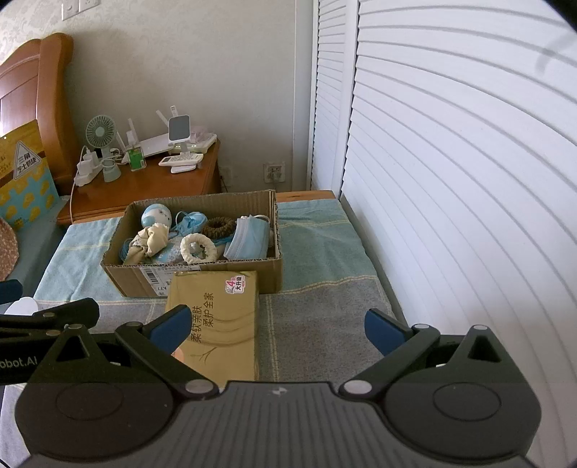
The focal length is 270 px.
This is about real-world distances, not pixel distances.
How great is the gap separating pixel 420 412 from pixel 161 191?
71.0 cm

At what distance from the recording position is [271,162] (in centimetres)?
102.9

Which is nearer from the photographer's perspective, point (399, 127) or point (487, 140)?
point (487, 140)

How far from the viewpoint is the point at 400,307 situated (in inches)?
12.84

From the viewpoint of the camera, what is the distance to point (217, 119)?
0.879m

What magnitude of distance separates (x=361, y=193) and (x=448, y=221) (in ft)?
0.742

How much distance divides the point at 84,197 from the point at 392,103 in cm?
82.6

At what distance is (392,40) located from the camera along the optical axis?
240 millimetres

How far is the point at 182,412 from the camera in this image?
0.149 feet

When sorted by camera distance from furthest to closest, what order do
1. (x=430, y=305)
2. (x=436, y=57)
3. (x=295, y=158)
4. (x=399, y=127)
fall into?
(x=295, y=158)
(x=399, y=127)
(x=430, y=305)
(x=436, y=57)

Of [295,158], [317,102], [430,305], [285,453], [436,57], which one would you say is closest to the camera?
[285,453]

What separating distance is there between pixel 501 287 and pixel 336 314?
0.191m

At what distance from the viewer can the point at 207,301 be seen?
0.257m

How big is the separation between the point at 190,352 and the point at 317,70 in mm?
858

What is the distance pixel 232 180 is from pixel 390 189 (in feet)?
2.713

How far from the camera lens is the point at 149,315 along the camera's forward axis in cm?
31.1

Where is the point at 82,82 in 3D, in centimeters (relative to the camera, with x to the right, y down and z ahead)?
(-73.2, -61.2, 64.7)

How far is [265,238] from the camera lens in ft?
1.180

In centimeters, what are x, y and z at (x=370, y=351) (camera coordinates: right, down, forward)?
(10.0, 11.7, 26.9)

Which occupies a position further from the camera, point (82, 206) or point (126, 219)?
point (82, 206)

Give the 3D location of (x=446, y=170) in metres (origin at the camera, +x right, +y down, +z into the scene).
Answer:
(0.159, -0.073, 0.212)

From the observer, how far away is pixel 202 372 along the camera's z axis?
20.3 centimetres

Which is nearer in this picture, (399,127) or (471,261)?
(471,261)
